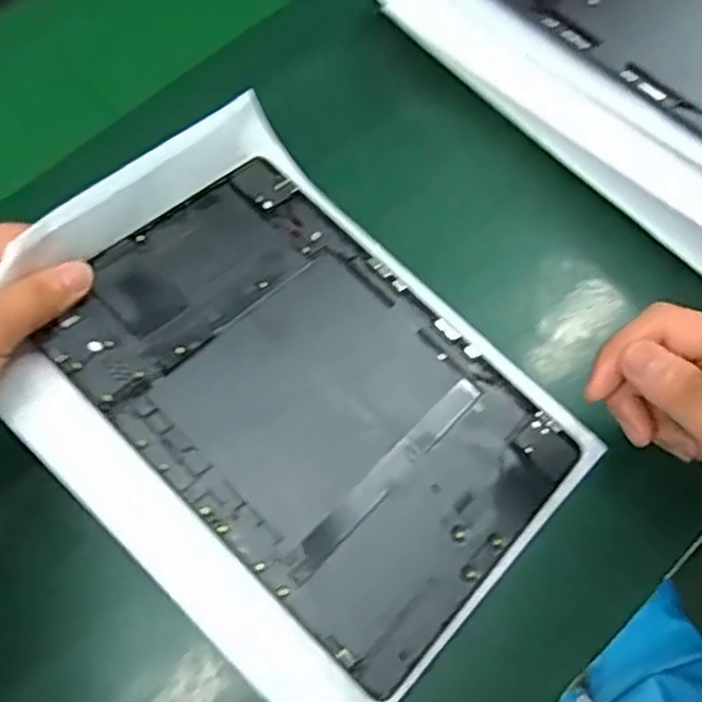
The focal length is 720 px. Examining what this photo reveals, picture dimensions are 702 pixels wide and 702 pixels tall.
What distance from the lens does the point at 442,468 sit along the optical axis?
0.345m

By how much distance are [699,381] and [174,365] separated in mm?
228

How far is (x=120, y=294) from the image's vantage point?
352 millimetres

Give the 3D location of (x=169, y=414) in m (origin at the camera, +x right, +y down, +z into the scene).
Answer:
(-0.081, 0.029, 0.330)

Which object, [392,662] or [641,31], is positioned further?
[641,31]

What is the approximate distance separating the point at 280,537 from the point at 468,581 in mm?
87

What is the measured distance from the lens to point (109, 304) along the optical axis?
1.144 feet

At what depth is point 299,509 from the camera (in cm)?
32.2

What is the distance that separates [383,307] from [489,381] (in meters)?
0.067

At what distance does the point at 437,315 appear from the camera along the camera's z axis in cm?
37.7

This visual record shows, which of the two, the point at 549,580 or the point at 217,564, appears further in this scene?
the point at 549,580

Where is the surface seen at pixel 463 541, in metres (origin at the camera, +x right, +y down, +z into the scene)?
(0.052, 0.088, 0.331)

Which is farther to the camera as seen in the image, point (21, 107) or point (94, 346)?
point (21, 107)

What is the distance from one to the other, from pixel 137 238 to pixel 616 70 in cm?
26.4

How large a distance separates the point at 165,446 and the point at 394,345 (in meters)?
0.122

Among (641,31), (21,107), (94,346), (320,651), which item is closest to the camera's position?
(320,651)

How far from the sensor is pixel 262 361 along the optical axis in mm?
349

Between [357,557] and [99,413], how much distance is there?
5.14 inches

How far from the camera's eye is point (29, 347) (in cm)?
33.1

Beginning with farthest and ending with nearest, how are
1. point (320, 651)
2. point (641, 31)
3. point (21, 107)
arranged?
point (21, 107)
point (641, 31)
point (320, 651)

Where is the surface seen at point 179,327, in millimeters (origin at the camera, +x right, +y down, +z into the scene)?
(-81, -11, 348)

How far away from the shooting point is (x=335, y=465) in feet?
1.093

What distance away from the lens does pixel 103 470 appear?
31.7 centimetres
